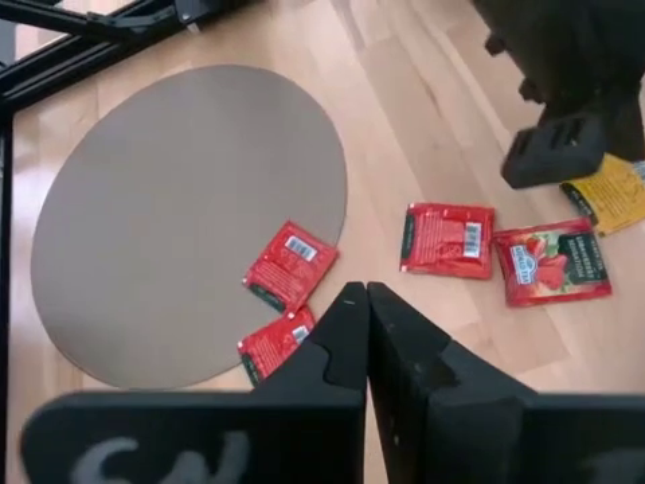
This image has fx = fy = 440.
What's the z-distance of the spot at pixel (18,319) from the camera? Answer in meters. No need to be exact.

0.48 metres.

If you measured from the camera, how much farther would the spot at pixel (522,321) be than the spot at pixel (410,389)? Answer in meters. No need to be exact.

0.27 metres.

Tell me which of the spot at pixel (131,81) and the spot at pixel (598,54) sits nearer to the lens.

The spot at pixel (598,54).

Tell me how far into the scene the spot at pixel (492,156) sits, measured from the camera. Answer in meters. No need to be exact.

0.40 metres.

The spot at pixel (492,156) from the spot at pixel (598,54), distance? Answer in meters. No need to be exact.

0.15 metres.

The spot at pixel (410,389) is how far from the spot at pixel (370,24)? Answer in meters. No need to be exact.

0.51 metres.

Kindly provide the distance between the spot at pixel (131,81) and the spot at pixel (18,319). Answer in meters. No need to be exact.

0.32 metres.

